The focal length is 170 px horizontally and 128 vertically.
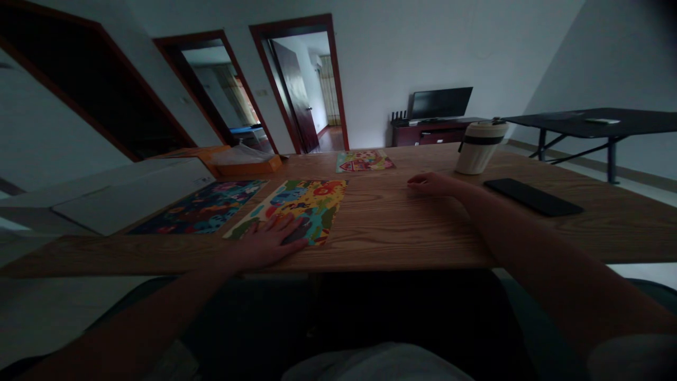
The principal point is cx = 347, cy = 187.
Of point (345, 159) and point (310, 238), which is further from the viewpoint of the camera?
point (345, 159)

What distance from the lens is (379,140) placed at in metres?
2.706

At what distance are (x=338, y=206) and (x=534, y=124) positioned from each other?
190.9 centimetres

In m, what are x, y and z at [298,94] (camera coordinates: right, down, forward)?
(-0.788, -1.994, 2.697)

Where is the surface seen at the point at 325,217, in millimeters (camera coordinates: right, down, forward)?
(-51, 95, 396)

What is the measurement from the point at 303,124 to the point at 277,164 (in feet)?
8.662

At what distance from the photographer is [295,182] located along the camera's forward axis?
588 mm

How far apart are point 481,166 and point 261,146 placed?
5.636m

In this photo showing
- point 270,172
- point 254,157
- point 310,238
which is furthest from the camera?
point 270,172

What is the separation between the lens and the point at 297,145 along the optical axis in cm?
299.3

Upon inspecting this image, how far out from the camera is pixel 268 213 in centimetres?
42.9

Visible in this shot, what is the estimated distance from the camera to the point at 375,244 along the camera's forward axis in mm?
314

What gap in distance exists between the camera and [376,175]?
58.3cm

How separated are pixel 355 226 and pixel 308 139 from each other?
3337 mm

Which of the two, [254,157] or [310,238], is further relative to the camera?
[254,157]

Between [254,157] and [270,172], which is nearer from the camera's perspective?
[254,157]

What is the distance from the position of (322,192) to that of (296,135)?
2678 millimetres

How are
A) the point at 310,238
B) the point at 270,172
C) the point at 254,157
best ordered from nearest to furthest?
1. the point at 310,238
2. the point at 254,157
3. the point at 270,172

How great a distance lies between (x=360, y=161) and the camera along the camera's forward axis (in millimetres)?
724

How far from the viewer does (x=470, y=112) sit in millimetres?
2425

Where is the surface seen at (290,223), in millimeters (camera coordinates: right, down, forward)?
(-130, 108, 382)

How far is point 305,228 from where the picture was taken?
36.8 cm

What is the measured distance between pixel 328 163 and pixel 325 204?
350 mm
